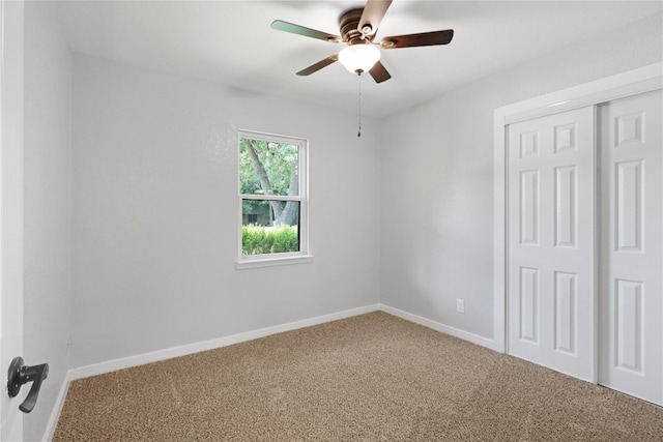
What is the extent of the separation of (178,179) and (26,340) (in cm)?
176

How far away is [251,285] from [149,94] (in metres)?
1.95

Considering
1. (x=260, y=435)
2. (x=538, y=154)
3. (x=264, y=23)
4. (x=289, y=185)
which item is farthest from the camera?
(x=289, y=185)

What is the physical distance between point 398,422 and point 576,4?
276 centimetres

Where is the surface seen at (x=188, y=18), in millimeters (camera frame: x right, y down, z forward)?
(-925, -1310, 2152)

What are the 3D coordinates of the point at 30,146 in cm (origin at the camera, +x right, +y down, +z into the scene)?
(-140, -35, 155)

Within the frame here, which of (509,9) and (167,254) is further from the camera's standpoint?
(167,254)

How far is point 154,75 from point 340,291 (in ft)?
9.52

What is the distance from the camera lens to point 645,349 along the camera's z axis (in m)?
2.22

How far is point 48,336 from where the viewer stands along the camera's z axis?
184 cm

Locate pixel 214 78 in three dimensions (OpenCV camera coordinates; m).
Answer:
(-1.06, -1.30, 3.04)

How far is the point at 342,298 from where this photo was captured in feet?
13.3

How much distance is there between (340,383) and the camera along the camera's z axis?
2.46 m

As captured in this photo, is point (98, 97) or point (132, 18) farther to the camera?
point (98, 97)

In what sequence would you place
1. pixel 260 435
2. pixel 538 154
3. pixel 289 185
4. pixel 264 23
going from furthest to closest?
pixel 289 185, pixel 538 154, pixel 264 23, pixel 260 435

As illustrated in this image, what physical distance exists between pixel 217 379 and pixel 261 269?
1163mm

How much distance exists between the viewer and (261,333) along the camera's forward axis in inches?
134

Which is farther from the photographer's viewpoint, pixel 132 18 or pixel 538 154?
pixel 538 154

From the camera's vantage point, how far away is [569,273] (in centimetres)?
259

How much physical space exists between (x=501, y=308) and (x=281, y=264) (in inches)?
85.4

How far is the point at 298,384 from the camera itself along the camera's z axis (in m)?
2.45

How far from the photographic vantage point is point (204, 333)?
3.10m

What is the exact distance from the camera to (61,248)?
2.23 meters
